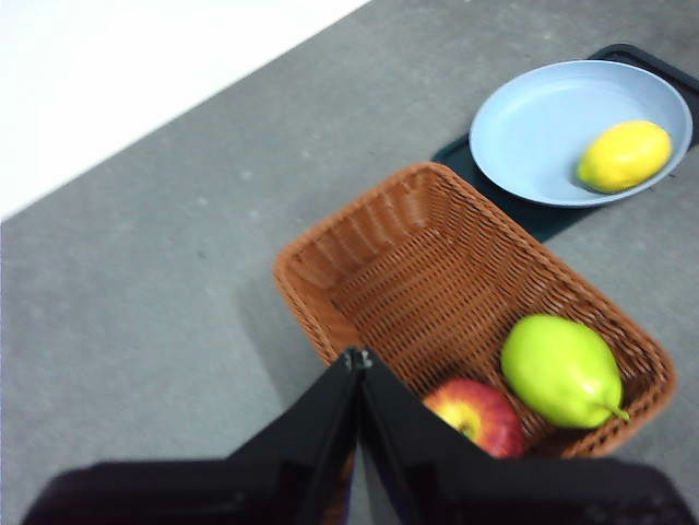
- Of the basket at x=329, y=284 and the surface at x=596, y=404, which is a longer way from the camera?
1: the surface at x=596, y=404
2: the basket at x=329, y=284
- 2
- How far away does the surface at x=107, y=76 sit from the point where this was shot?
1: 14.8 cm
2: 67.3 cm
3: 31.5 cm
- 2
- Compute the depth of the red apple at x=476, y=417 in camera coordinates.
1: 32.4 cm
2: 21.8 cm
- 1
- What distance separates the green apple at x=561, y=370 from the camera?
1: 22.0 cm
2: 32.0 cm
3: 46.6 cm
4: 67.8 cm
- 2
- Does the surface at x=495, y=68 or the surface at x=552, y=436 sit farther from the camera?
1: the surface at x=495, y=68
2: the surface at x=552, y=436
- 1
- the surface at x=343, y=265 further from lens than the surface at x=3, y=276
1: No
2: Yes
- 1
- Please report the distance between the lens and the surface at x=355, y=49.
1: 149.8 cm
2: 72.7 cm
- 2
